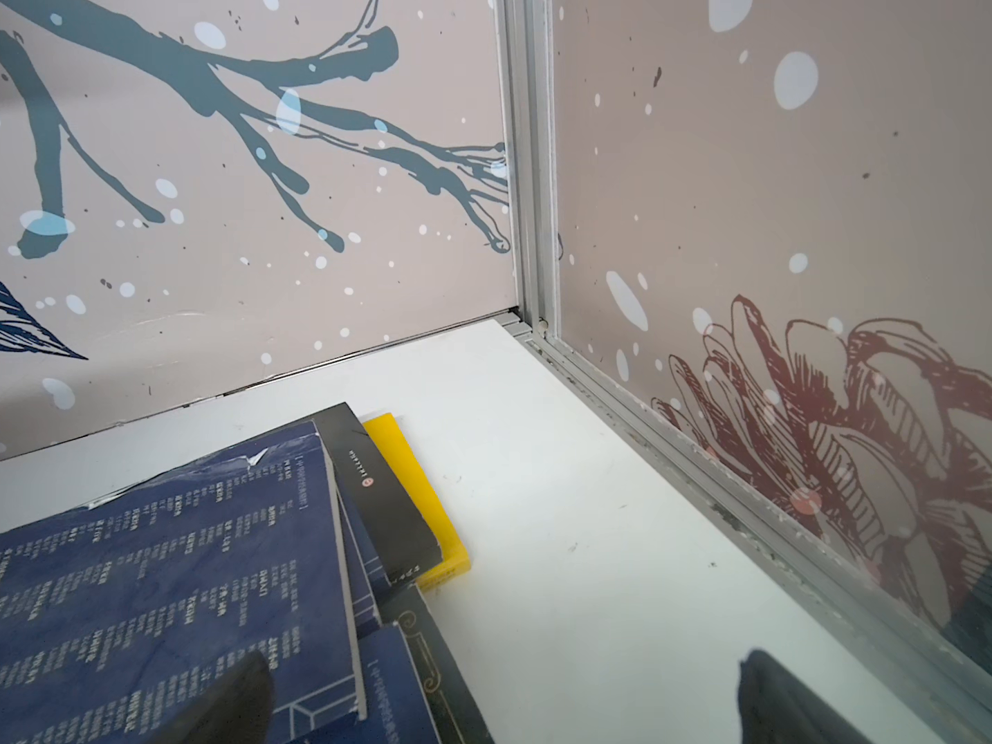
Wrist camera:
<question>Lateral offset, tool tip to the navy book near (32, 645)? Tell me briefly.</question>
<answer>Something like 16.7cm left.</answer>
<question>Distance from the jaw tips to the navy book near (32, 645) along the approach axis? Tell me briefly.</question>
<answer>4.7cm in the pointing direction.</answer>
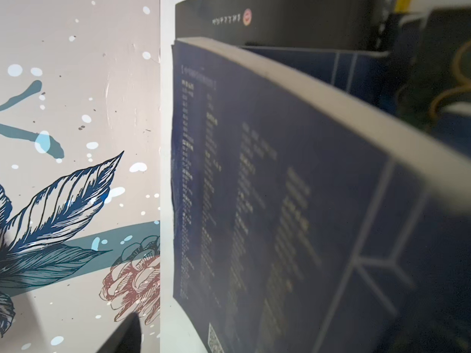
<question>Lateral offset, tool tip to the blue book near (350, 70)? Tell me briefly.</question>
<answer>Something like 3.6cm right.</answer>
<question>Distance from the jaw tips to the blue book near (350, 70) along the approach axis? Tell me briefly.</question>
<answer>1.6cm in the pointing direction.</answer>
